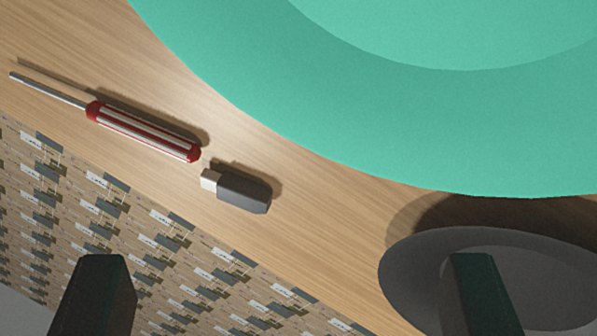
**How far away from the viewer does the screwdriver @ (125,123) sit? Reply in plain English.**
The z-distance from the camera to the screwdriver @ (125,123) is 32.4 cm.

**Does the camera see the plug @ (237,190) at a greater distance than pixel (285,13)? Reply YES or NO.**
YES

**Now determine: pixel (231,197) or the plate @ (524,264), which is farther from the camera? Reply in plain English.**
Of pixel (231,197) and the plate @ (524,264), the more distant from the viewpoint is pixel (231,197).

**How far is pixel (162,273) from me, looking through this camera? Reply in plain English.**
Pixel (162,273) lies at roughly 269.1 cm from the camera.

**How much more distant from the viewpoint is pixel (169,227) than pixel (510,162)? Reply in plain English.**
Seen from the camera, pixel (169,227) lies further off than pixel (510,162) by about 203.8 cm.

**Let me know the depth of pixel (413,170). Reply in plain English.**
In this image, the depth of pixel (413,170) is roughly 24.6 cm.

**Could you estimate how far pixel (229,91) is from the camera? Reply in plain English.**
The photo places pixel (229,91) at a depth of 25.3 cm.

